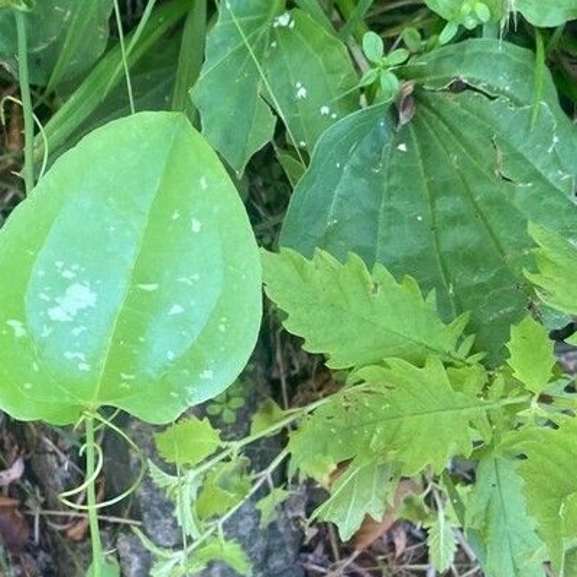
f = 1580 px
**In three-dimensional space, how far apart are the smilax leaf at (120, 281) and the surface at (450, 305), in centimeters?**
13.4

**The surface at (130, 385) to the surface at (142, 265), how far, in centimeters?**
3.6

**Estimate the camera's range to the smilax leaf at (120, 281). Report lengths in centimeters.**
42.9

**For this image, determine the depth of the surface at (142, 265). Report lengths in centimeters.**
42.8

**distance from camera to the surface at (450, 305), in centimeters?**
51.3

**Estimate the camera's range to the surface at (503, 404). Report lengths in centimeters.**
47.1

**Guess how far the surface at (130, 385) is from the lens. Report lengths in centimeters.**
44.3

